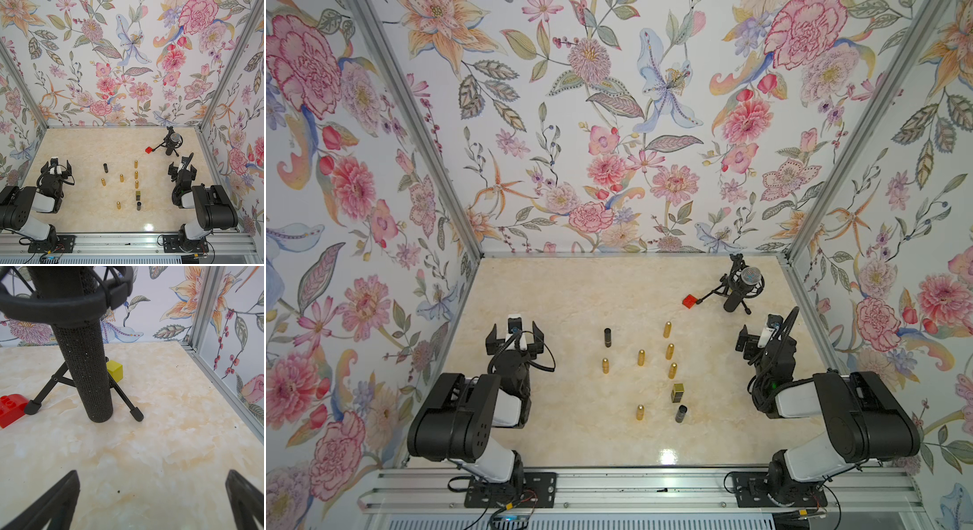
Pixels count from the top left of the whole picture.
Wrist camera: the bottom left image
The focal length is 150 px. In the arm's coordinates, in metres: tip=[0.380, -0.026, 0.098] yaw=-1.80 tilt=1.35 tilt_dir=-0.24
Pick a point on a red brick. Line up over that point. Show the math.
Red brick: at (6, 409)
Where the gripper would land: (146, 522)
Gap right in the picture ≈ -0.203 m
Gap up in the picture ≈ 0.107 m
Picture right, in the arm's axes = (cos(yaw), sin(yaw)) = (cos(-1.80), sin(-1.80)) = (-0.227, -0.974)
Picture up, in the arm's axes = (-sin(yaw), cos(yaw)) = (0.974, -0.227)
Move = gap right * picture right + gap up * picture up = -0.203 * (-0.227, -0.974) + 0.107 * (0.974, -0.227) = (0.150, 0.173) m
Goal = tip + move = (0.380, -0.026) + (0.150, 0.173) = (0.530, 0.147) m
Length of the move = sqrt(0.150^2 + 0.173^2) = 0.229 m
Already lined up (within 0.02 m)? 0.229 >= 0.02, so no
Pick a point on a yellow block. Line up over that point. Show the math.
Yellow block: at (115, 371)
Where the gripper would land: (146, 522)
Gap right in the picture ≈ -0.070 m
Gap up in the picture ≈ 0.208 m
Picture right, in the arm's axes = (cos(yaw), sin(yaw)) = (cos(-1.80), sin(-1.80)) = (-0.227, -0.974)
Picture up, in the arm's axes = (-sin(yaw), cos(yaw)) = (0.974, -0.227)
Move = gap right * picture right + gap up * picture up = -0.070 * (-0.227, -0.974) + 0.208 * (0.974, -0.227) = (0.218, 0.021) m
Goal = tip + move = (0.380, -0.026) + (0.218, 0.021) = (0.598, -0.005) m
Length of the move = sqrt(0.218^2 + 0.021^2) = 0.219 m
Already lined up (within 0.02 m)? 0.219 >= 0.02, so no
